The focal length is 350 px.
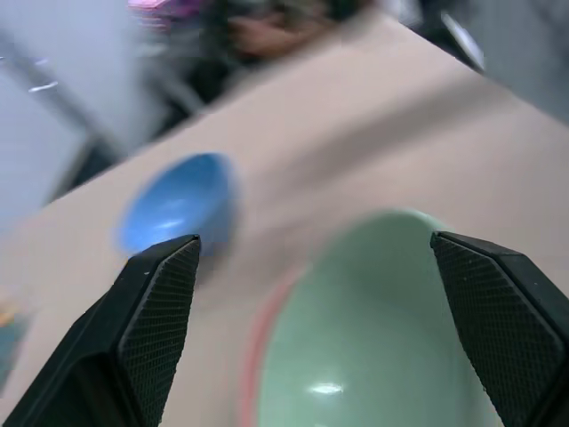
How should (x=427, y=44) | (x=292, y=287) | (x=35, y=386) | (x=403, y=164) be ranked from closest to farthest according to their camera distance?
(x=35, y=386)
(x=292, y=287)
(x=403, y=164)
(x=427, y=44)

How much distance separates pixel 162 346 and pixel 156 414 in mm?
13

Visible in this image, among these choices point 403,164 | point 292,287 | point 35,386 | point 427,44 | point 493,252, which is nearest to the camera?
point 35,386

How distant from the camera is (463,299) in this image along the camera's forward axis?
86 millimetres

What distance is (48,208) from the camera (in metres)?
0.717

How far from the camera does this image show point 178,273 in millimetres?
82

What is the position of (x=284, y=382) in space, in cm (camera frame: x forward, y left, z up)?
(20.5, 0.1, -9.9)

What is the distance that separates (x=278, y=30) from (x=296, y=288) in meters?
0.754

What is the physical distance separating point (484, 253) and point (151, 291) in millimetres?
71

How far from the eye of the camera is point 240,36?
0.872 meters

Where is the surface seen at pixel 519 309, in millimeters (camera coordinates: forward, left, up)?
(64, -43, -17)

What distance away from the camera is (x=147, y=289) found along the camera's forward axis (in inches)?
2.62

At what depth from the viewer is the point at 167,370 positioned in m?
0.073

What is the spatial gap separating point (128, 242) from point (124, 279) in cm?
33.2

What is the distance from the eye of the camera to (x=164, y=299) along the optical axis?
0.072 meters

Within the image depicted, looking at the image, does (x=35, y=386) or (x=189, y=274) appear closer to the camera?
(x=35, y=386)

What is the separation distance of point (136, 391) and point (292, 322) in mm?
166

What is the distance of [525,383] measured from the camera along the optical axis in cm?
6.3

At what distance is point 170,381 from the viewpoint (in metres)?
0.076

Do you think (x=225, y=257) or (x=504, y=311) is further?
(x=225, y=257)

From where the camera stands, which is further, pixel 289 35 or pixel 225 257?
pixel 289 35

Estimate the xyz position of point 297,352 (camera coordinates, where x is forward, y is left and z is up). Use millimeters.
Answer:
(215, -7, -85)
